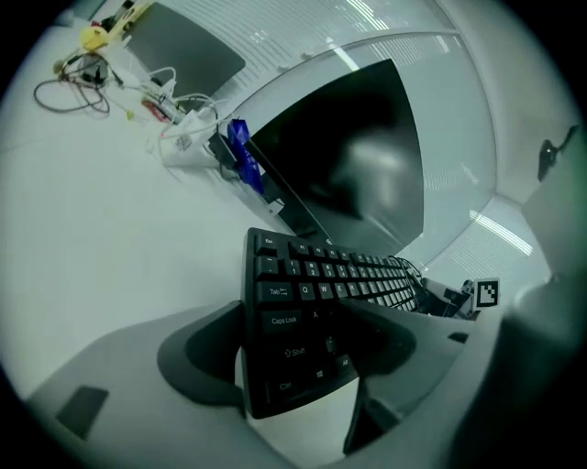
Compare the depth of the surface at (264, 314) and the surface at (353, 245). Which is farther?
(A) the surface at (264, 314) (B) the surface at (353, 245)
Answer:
B
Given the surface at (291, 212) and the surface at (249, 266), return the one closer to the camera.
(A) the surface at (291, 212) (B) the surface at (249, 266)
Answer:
B
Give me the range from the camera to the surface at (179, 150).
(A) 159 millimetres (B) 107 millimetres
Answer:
A
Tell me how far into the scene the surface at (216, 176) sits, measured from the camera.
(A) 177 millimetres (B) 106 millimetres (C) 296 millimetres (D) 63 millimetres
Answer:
C
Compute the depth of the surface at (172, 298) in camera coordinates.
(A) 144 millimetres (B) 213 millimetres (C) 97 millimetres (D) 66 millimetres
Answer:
C
